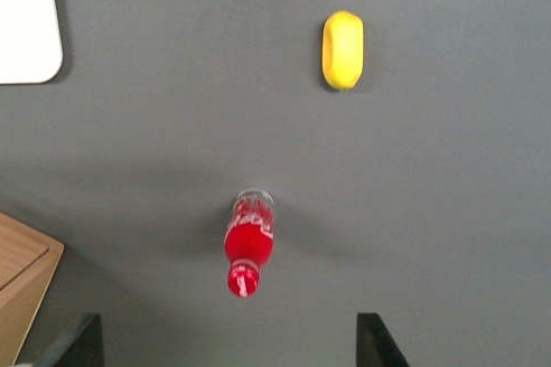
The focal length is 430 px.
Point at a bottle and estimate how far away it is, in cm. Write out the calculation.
Location: (250, 232)
Edges: (224, 243), (272, 243)
Size in pixels = 272 - 224 = 48 px
True size ≈ 5.1 cm
Distance from the camera = focal length × true size / size in pixels = 430 × 5.1 / 48 = 45.7 cm
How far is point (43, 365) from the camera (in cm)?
10.8
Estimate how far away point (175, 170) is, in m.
0.552
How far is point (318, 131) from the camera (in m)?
0.529
